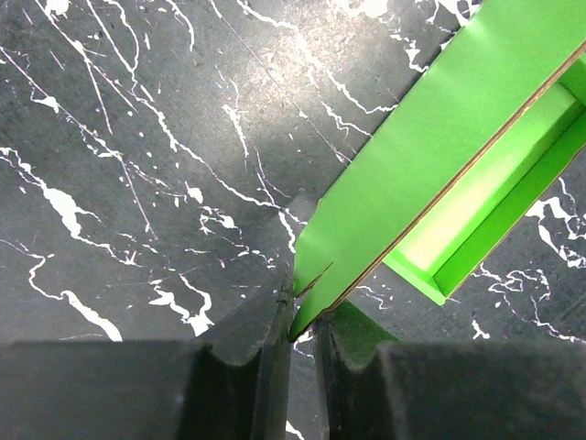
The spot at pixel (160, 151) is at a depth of 20.6cm.
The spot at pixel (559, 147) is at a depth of 19.9cm.
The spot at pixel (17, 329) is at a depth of 22.4cm.
